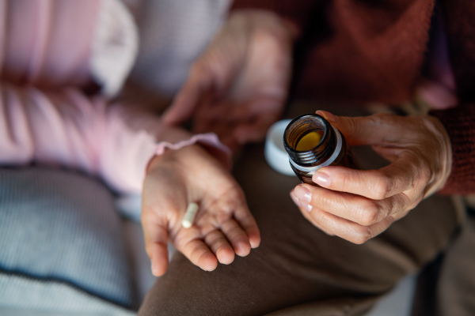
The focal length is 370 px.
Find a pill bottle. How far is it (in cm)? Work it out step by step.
Pixel: (316, 146)
Opposite edges: (284, 132), (361, 168)
Apparent size = sqrt((361 - 284)**2 + (168 - 132)**2) = 85 px
Physical size ~ 6.0 cm
Distance = focal length * physical size / apparent size = 370 * 6.0 / 85 = 26.1 cm
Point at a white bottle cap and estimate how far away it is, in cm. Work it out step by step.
Pixel: (278, 148)
Opposite edges: (275, 122), (281, 173)
Apparent size = sqrt((281 - 275)**2 + (173 - 122)**2) = 51 px
Physical size ~ 5.6 cm
Distance = focal length * physical size / apparent size = 370 * 5.6 / 51 = 40.6 cm
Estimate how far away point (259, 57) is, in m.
0.535
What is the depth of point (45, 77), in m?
0.454
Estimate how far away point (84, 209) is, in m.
0.374
